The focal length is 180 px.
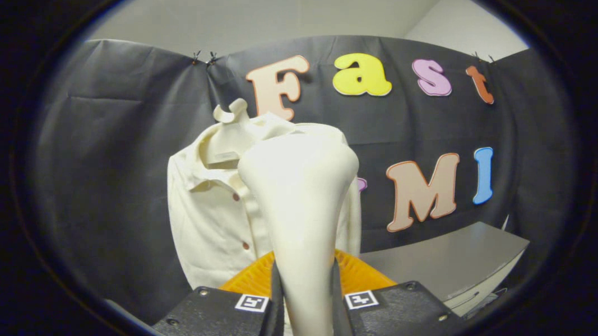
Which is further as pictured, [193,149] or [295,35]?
[295,35]

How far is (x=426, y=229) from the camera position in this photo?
0.566m

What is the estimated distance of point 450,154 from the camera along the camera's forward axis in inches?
20.85

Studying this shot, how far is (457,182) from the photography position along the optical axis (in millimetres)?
526

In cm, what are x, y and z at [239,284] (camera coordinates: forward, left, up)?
(7.7, 3.5, -7.5)

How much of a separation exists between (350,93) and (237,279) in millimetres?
691

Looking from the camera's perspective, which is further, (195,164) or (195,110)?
(195,110)

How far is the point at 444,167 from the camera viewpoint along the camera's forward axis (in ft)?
1.768

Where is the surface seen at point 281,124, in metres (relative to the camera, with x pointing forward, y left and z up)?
(0.303, 0.031, 0.086)

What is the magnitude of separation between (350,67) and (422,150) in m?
0.471

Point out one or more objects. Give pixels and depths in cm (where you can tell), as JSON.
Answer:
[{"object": "grey table", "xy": [450, 264]}, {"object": "cream button-up shirt", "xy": [209, 213], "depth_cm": 29.7}, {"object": "cream garment steamer", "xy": [300, 208]}, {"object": "pale hanger", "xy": [232, 112]}, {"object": "black cloth wall", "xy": [114, 185]}]

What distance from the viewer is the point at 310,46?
24.42 inches

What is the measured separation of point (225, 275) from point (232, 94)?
2.500 feet

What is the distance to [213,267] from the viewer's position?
0.286 meters

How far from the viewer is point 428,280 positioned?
24.5 cm

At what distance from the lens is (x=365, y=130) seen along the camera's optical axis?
0.599m

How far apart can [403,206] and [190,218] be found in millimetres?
677

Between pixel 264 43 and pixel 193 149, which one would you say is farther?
pixel 264 43
